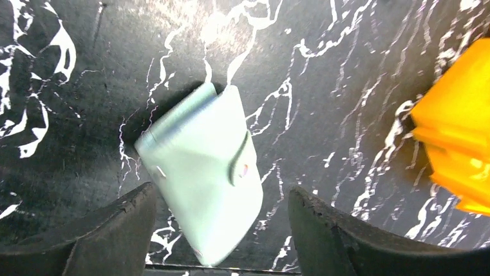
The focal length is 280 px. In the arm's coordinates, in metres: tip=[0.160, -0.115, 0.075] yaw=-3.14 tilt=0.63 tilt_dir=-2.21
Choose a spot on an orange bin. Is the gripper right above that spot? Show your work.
Orange bin: at (458, 111)
Going straight down, the gripper lands at: (201, 168)
Error right in the picture ≈ 0.237 m
Error up in the picture ≈ 0.019 m
Picture right, in the arm's axes = (cos(yaw), sin(yaw)) = (cos(-3.14), sin(-3.14)) = (-1.000, -0.002)
Picture up, in the arm's axes = (-sin(yaw), cos(yaw)) = (0.002, -1.000)
Move = error right × picture right + error up × picture up = 0.237 × (-1.000, -0.002) + 0.019 × (0.002, -1.000) = (-0.237, -0.019) m
Goal = tip + move = (0.160, -0.115) + (-0.237, -0.019) = (-0.077, -0.134) m
Distance to move = √((-0.237)² + (-0.019)²) = 0.238 m
Lined up (within 0.02 m)? 0.238 ≥ 0.02, so no
